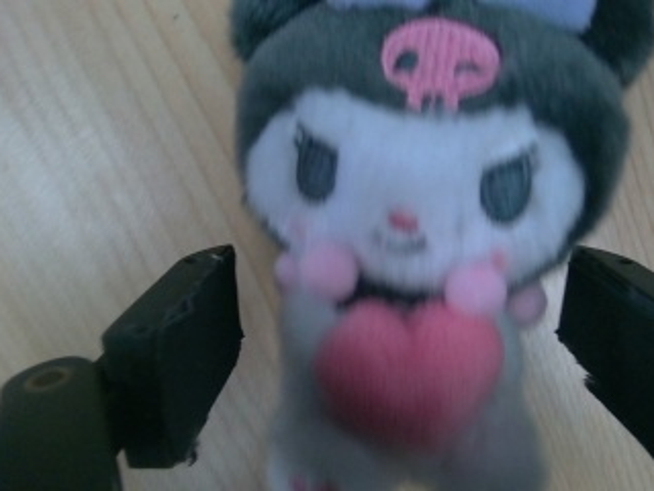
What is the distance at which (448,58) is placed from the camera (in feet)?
0.222

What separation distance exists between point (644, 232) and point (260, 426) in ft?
0.388

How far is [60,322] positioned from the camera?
127 mm

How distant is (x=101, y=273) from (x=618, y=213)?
0.461 ft

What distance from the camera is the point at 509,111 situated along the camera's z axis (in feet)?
0.219

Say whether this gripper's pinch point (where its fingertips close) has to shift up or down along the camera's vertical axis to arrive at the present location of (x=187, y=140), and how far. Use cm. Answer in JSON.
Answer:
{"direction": "up", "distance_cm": 3.4}

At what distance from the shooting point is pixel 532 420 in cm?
11.9

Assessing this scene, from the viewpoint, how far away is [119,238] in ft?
0.405

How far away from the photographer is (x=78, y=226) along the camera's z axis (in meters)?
0.124

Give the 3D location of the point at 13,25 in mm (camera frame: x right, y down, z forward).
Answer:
(-80, -57, 120)

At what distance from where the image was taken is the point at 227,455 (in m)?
0.127

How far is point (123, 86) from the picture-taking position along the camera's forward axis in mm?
120

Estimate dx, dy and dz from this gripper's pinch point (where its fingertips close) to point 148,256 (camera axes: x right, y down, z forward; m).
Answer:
(-0.065, -0.003, 0.012)

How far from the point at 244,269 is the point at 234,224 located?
0.49 inches

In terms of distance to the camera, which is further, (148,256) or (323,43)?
(148,256)

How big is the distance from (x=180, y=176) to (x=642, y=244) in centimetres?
12.5

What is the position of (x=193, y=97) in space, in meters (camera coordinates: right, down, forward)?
(-0.035, -0.039, 0.119)

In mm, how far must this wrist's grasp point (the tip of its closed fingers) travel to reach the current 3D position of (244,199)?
44

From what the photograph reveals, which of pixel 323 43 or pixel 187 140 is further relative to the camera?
pixel 187 140

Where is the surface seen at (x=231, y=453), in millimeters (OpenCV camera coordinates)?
(-26, 58, 127)

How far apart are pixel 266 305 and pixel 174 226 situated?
0.107 ft

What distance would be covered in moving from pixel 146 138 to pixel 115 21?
0.100 feet

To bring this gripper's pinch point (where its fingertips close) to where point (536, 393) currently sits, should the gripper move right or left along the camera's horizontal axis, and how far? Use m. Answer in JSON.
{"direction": "right", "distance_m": 0.041}

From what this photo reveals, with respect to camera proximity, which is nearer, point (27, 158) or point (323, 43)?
point (323, 43)

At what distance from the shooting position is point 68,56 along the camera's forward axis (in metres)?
0.120
